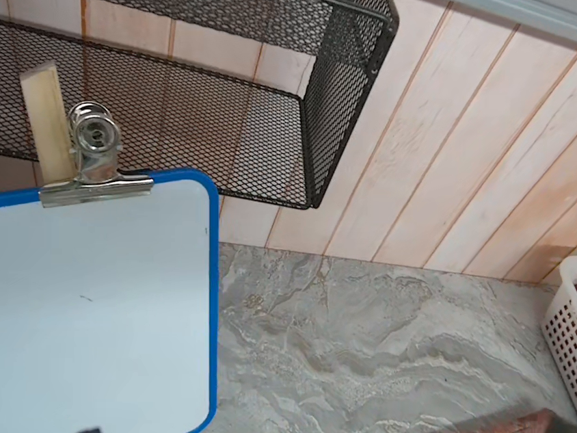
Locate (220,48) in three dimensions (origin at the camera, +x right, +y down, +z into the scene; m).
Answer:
(-0.057, -0.135, 0.391)

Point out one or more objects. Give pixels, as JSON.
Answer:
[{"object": "black mesh tray", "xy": [212, 112]}]

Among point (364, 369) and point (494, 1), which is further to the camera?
point (364, 369)

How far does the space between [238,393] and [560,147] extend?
1.364 feet

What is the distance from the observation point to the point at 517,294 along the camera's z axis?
0.640 metres

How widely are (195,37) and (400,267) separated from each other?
0.383 m

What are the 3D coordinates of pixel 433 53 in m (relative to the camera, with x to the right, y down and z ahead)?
(0.130, -0.136, 0.393)

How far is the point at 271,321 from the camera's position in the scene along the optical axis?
0.523 m

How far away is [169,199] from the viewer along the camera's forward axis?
0.262 m

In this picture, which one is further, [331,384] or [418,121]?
[331,384]

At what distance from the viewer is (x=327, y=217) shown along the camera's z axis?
54.3 centimetres

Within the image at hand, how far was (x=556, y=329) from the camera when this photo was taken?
1.884ft

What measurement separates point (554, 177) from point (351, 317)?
282 mm

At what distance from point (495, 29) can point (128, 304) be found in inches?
13.81

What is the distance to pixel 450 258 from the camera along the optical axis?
61.1 cm

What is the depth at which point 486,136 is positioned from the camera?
0.461 m

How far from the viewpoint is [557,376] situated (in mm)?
579
